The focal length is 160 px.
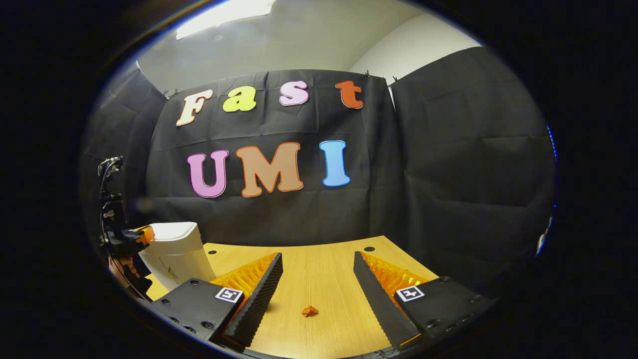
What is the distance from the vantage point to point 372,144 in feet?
3.23

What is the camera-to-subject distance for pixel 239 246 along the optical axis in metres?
0.85

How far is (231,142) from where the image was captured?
0.84 meters

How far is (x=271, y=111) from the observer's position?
0.89 metres

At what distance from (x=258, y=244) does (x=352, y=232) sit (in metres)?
0.58

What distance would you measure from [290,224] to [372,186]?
22.49 inches

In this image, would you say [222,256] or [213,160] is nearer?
[222,256]

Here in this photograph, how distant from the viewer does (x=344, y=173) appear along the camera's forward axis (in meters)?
0.97

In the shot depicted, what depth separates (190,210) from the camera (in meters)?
0.80

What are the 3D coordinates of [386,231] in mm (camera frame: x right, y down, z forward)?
(511, 289, 1044)

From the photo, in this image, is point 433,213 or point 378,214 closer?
point 433,213

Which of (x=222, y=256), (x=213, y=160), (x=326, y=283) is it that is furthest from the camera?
(x=213, y=160)

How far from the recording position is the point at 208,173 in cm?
81.8

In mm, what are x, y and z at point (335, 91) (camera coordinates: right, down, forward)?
(155, -834, 947)

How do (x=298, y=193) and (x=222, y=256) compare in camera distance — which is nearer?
(x=222, y=256)

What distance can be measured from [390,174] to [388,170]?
0.102ft

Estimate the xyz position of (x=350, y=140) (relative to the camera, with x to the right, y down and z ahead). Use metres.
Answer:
(0.238, -0.396, 0.980)

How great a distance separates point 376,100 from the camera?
0.98 meters

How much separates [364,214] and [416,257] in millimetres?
586

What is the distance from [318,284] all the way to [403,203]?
0.90 m

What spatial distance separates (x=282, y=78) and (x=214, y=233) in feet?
4.16

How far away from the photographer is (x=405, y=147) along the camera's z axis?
3.326 ft

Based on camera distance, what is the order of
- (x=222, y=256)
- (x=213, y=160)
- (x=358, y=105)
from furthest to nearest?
(x=358, y=105)
(x=213, y=160)
(x=222, y=256)
